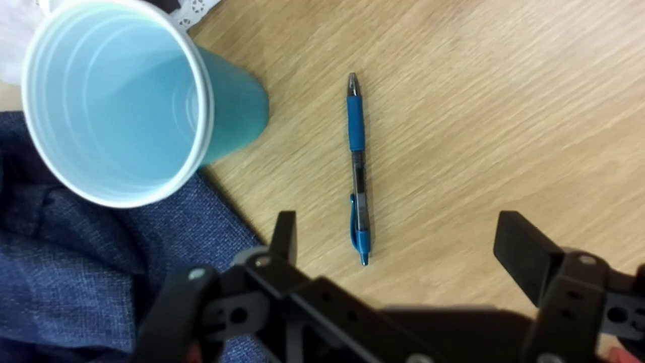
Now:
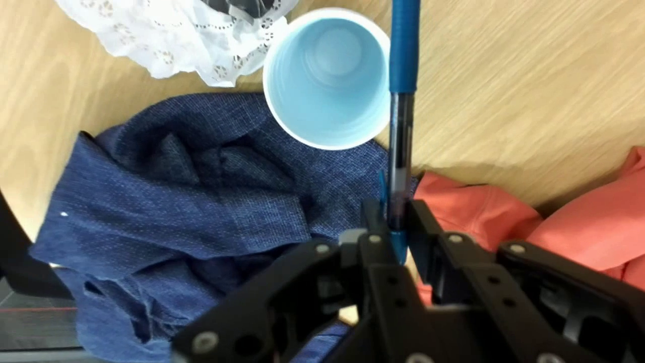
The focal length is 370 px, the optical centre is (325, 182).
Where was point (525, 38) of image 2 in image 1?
[462, 148]
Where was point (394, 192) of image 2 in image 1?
moved
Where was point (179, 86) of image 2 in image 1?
hidden
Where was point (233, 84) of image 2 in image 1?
hidden
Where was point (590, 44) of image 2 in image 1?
[550, 178]
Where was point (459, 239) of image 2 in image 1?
on the gripper
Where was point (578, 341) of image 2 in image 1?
on the gripper
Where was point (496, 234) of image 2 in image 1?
out of view
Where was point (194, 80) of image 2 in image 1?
hidden
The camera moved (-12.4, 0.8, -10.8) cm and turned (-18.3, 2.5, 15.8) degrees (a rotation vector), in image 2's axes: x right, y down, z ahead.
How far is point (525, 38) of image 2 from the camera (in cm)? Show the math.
Match in image 1: (462, 148)
Lens distortion: small
Without the rotation = (462, 148) rotated by (18.3, -2.5, -15.8) degrees = (424, -15)
Disparity in x = 424 - 525 = -101 px
Pixels from centre = 424 - 325 = 99 px
Depth = (focal length × move right - pixels from centre × move ahead) / disparity = (370 × (-12.4) - 99 × (-10.8)) / (-101) = (-4588 - (-1069.2)) / (-101) = -3518.8 / (-101) = 34.8 cm
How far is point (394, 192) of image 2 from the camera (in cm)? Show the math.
Match in image 1: it moved, so can't triangulate
Depth by eye ≈ 15.7 cm
